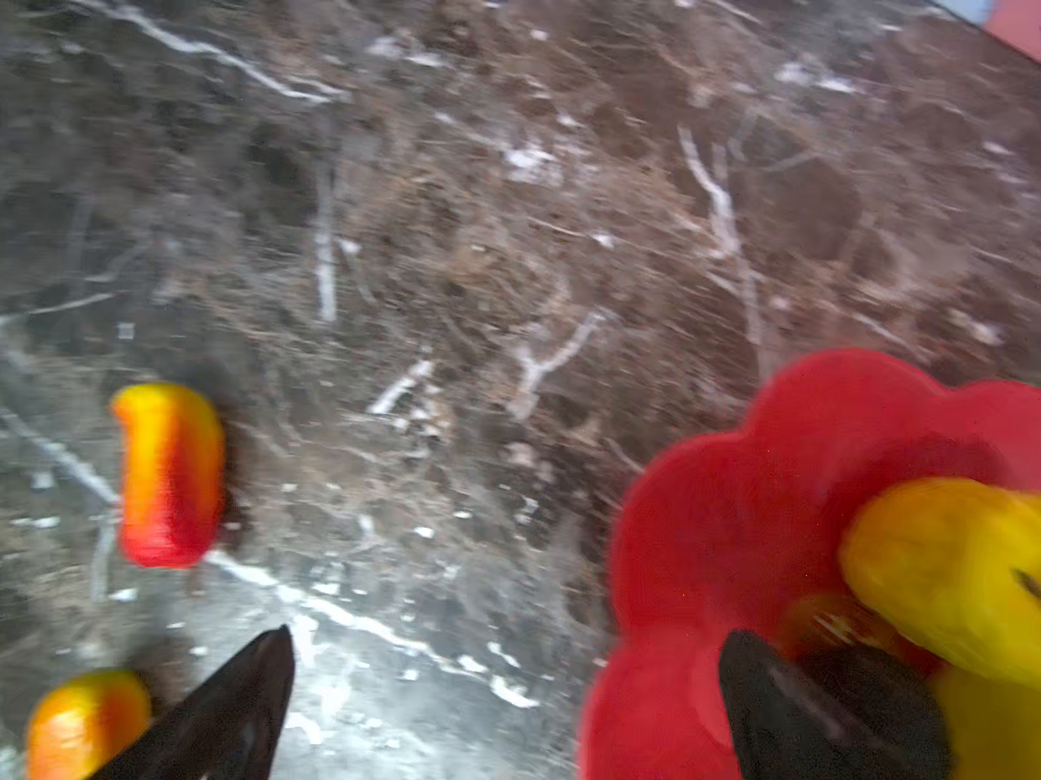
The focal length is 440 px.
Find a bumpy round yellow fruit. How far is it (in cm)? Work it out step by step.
Position in the image: (983, 567)
Endpoints: (958, 666), (992, 487)
Apparent span = sqrt((992 - 958)^2 + (666 - 487)^2) = 182 px
Real span ≈ 6.4 cm
Depth = focal length * real span / apparent span = 440 * 6.4 / 182 = 15.5 cm
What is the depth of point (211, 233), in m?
0.24
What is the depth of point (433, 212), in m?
0.25
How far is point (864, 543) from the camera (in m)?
0.19
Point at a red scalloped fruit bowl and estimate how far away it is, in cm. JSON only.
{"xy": [740, 507], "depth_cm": 20.5}
